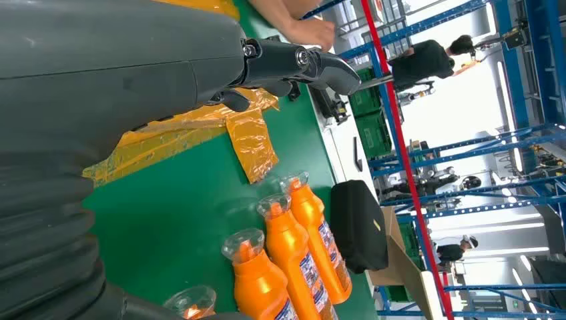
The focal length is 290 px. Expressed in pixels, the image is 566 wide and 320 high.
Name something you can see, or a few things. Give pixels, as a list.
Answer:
- bottles (288, 253)

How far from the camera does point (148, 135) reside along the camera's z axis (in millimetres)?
320
